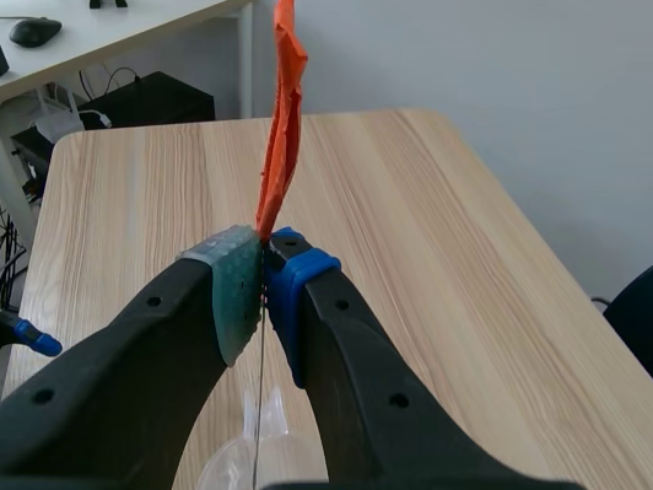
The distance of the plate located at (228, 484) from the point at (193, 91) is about 42.9 inches.
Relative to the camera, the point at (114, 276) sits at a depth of 20.0 inches.
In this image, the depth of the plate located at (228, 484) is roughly 12.3 inches.
